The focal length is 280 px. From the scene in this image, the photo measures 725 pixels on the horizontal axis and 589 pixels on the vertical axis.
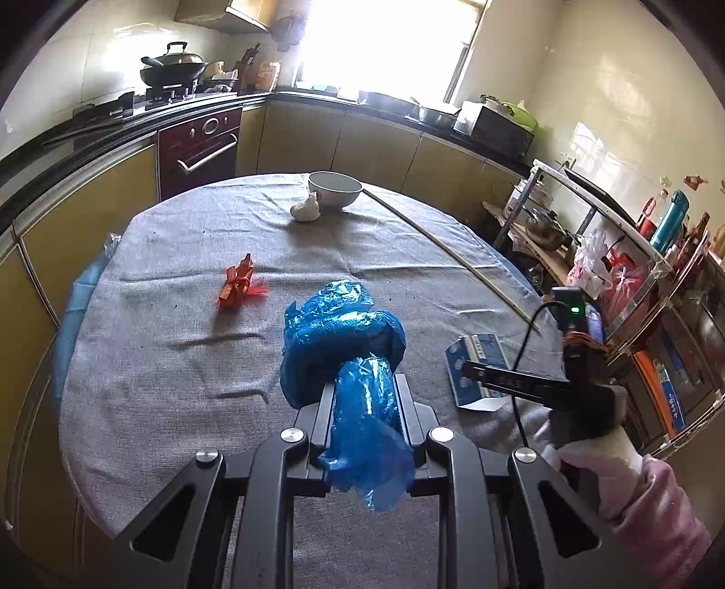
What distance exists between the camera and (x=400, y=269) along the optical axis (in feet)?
1.501

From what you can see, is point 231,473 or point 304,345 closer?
point 231,473

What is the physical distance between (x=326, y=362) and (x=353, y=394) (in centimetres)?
2.7

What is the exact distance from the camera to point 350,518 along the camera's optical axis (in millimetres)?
188

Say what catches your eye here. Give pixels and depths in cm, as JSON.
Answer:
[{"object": "crumpled blue plastic bag", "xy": [344, 335], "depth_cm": 11.3}]

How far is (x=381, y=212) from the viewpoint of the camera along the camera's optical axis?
0.600m

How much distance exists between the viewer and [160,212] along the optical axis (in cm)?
40.5

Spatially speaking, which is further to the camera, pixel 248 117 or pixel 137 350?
pixel 248 117

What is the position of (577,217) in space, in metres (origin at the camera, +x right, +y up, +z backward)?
(1.146, 0.503, -1.089)

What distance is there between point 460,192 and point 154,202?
155.3 centimetres

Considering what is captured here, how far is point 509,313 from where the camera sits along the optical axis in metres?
0.462

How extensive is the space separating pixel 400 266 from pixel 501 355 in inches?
8.86

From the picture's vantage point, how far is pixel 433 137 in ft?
4.205

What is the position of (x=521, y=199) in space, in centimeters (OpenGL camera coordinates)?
(64.9, 46.0, -93.7)

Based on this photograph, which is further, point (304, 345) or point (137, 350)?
point (137, 350)

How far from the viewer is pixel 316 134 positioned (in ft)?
4.125

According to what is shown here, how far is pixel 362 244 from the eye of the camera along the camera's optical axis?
0.480m

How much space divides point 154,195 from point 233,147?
0.534m
